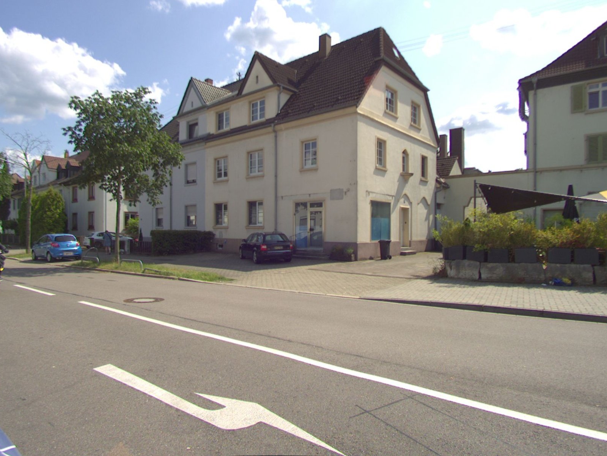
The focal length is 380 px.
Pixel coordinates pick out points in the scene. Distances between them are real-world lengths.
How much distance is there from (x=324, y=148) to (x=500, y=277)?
10.8m

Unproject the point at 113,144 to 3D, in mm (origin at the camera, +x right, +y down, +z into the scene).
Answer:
(-8261, -3512, 15919)

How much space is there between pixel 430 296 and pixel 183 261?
13772 mm

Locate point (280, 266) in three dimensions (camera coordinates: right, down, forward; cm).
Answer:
(-100, 162, 1650)

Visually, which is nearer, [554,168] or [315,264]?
[315,264]

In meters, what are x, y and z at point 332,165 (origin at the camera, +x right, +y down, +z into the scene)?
(1.45, -3.03, 19.07)

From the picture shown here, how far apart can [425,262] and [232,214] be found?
11927 millimetres

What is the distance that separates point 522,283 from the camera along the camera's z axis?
10.9 metres

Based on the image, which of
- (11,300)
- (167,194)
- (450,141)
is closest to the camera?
(11,300)

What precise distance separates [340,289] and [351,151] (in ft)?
31.4

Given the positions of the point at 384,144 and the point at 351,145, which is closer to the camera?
the point at 351,145

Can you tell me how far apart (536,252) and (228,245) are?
17.2 metres

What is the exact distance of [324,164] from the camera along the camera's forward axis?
19.4m

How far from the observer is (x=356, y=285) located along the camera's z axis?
1126 centimetres

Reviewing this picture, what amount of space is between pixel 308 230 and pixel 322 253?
1514 millimetres

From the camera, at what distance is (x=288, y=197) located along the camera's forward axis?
2091 centimetres

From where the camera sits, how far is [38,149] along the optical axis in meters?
22.9

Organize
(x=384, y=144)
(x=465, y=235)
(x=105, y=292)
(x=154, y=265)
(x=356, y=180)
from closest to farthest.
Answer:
(x=105, y=292) → (x=465, y=235) → (x=154, y=265) → (x=356, y=180) → (x=384, y=144)

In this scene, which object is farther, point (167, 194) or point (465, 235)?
point (167, 194)

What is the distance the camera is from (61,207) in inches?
1349

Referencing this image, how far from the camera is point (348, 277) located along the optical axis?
1310 centimetres

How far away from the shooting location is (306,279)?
1275 centimetres

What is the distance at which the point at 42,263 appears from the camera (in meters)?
19.5
